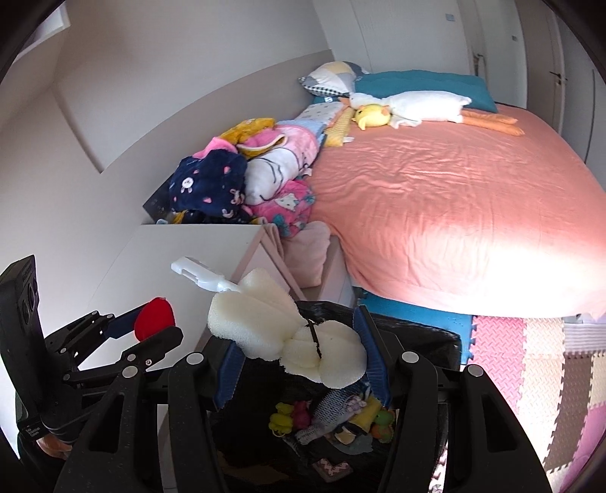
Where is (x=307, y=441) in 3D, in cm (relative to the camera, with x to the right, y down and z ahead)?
(0.9, 38.1, 36.3)

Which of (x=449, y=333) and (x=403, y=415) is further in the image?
(x=449, y=333)

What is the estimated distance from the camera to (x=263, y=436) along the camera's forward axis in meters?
0.39

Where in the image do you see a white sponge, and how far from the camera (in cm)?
[288,334], 10.3 cm

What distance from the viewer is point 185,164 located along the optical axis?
2.021 feet

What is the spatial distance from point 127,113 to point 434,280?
1.15m

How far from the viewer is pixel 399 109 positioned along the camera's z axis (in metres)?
1.04

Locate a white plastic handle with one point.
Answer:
(197, 271)

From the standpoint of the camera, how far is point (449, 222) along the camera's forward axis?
0.61 meters

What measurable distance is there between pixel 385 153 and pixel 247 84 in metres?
0.76

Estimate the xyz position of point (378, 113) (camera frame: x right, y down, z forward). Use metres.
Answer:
(0.408, -0.765, 1.048)

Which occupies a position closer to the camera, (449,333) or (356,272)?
(449,333)

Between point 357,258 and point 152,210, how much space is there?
0.71 metres

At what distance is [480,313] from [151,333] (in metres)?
1.02

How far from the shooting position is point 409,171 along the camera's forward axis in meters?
0.80

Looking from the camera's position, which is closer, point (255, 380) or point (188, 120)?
point (255, 380)

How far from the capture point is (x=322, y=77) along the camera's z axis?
4.255 ft

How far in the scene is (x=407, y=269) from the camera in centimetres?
72.5

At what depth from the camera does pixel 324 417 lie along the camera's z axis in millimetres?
369
